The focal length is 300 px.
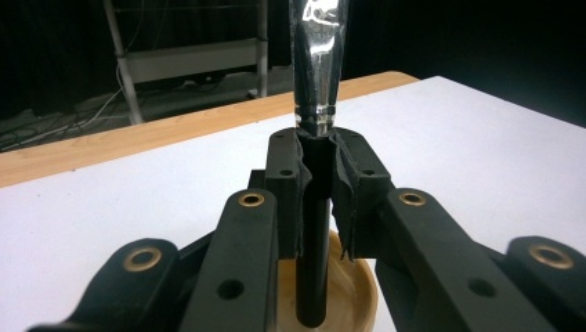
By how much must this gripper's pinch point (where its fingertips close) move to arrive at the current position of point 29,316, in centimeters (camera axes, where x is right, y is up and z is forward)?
(-16.1, -8.4, 6.0)

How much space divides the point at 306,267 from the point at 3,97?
74.18 inches

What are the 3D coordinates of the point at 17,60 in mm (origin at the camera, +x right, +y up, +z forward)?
(-1260, 484, 1362)

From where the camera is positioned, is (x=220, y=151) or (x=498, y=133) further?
(x=498, y=133)

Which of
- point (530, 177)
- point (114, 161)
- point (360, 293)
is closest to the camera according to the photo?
point (360, 293)

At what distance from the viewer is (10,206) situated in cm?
23.7

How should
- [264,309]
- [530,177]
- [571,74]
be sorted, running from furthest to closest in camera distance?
[571,74], [530,177], [264,309]

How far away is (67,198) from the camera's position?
0.249 metres

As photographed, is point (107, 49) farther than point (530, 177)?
Yes

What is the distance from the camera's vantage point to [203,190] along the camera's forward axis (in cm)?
27.0

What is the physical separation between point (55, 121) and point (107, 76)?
33.9 centimetres

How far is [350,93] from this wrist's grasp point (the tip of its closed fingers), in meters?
0.428

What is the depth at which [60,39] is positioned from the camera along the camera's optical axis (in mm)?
1429

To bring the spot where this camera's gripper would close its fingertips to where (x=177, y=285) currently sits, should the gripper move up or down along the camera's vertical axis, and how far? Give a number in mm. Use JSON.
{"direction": "down", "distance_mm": 22}

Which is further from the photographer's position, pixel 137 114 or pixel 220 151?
pixel 137 114

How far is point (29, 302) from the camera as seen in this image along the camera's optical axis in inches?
7.02

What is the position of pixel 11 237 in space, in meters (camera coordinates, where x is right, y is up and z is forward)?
(-0.202, -0.051, 0.214)

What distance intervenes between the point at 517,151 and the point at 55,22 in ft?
6.050

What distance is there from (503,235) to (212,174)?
0.263 meters

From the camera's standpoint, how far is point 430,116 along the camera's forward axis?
42.9 cm

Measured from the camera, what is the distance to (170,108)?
1.712 meters

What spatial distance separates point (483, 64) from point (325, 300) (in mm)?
787

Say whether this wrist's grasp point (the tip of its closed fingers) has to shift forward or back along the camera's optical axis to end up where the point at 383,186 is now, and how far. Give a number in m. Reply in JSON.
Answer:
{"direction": "back", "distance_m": 0.035}

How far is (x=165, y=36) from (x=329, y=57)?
1781 mm

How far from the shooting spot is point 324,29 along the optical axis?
0.081m

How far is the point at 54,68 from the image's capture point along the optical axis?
4.807ft

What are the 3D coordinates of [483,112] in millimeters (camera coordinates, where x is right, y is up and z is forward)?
(288, 81, 453)
